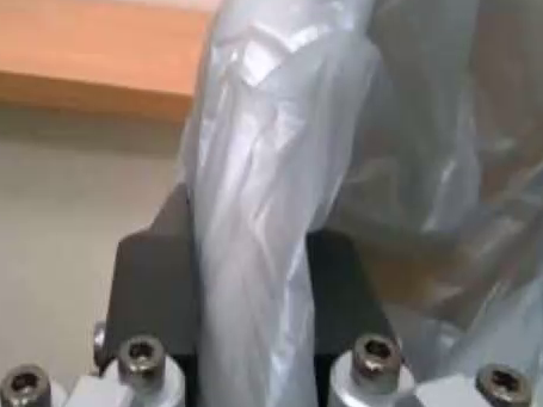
Depth estimate for the surface at (2, 263), please.
[A] 210 millimeters
[B] 315 millimeters
B
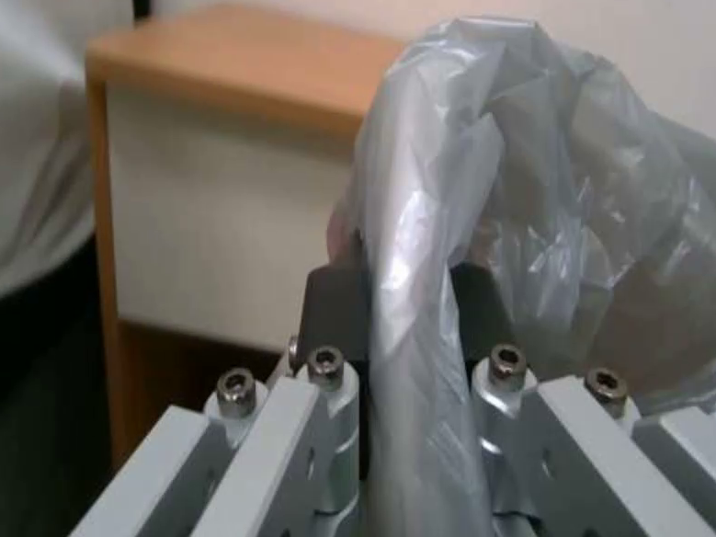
Depth estimate for the surface at (194, 244), please.
[A] 579 millimeters
[B] 333 millimeters
B
